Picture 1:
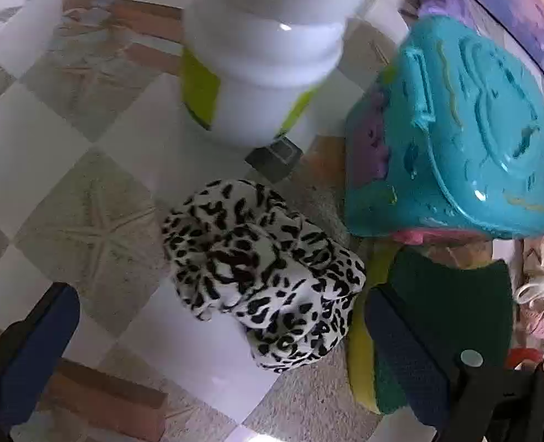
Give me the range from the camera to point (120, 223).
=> 13.7 cm
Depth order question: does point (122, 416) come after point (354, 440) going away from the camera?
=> No
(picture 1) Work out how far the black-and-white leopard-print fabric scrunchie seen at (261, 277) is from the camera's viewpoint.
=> 10.9 cm
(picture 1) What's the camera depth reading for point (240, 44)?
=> 8.9 cm
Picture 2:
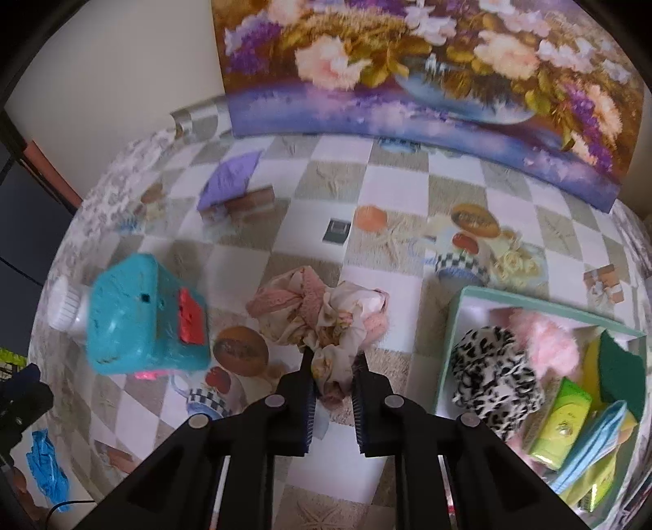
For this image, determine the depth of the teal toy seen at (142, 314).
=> 11.8 cm
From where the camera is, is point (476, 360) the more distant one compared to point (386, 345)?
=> No
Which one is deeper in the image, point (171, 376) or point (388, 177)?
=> Point (388, 177)
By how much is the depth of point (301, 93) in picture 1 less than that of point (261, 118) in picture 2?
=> 16.4 cm
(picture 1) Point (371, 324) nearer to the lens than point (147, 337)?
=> Yes
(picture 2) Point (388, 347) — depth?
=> 17.6 cm
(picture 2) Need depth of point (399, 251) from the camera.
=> 20.3 cm
